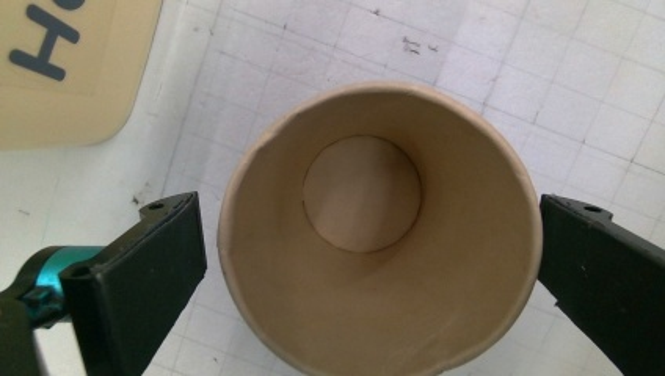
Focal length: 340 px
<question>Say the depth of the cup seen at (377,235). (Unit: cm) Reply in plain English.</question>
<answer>The estimated depth of the cup seen at (377,235) from the camera is 15.8 centimeters.</answer>
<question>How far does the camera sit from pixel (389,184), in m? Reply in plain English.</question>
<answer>Pixel (389,184) appears at a camera distance of 0.156 meters.</answer>
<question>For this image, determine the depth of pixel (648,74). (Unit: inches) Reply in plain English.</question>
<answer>The distance from the camera to pixel (648,74) is 5.8 inches.</answer>
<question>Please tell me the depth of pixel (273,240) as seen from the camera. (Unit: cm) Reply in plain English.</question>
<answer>From the lens, pixel (273,240) is about 11.1 centimeters away.</answer>
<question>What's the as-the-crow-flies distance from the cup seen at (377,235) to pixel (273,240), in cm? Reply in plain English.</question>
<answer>Between the cup seen at (377,235) and pixel (273,240), the distance is 6.2 centimeters.</answer>
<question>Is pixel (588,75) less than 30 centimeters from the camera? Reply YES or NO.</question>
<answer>YES</answer>
